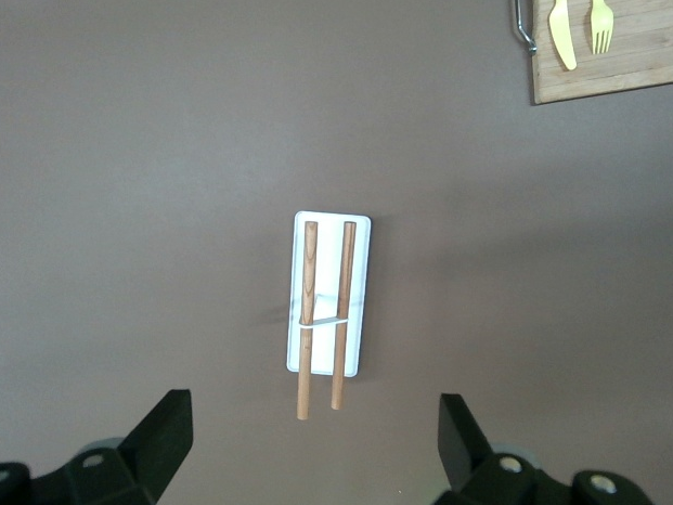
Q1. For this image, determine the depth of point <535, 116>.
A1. Approx. 55.5 centimeters.

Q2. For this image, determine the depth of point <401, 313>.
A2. Approx. 60.7 centimeters.

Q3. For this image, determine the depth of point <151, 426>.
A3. Approx. 12.3 centimeters.

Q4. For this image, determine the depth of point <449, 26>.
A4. Approx. 54.2 centimeters.

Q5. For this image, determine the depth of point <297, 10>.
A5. Approx. 54.8 centimeters.

